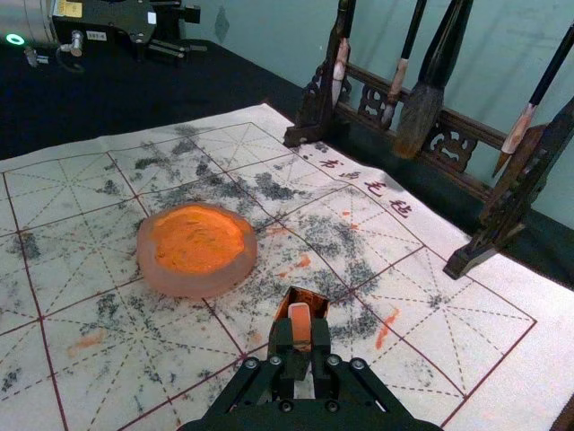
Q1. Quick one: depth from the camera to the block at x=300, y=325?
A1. Around 6.1 inches

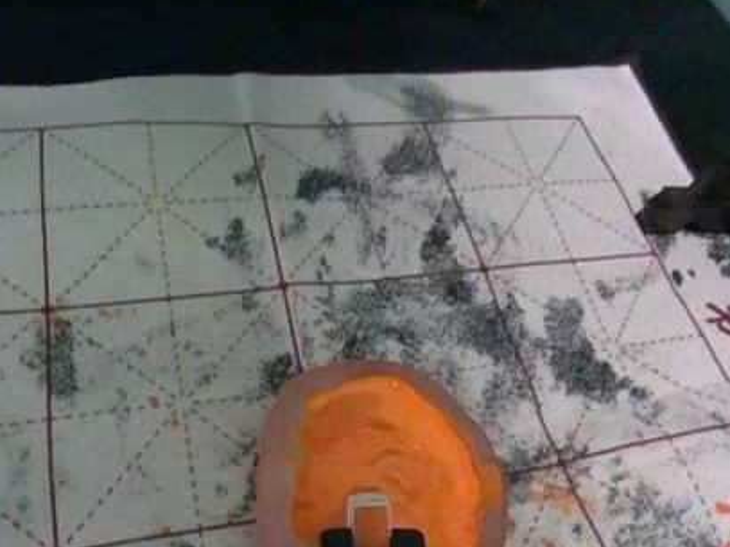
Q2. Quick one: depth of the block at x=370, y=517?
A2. Around 6.1 inches

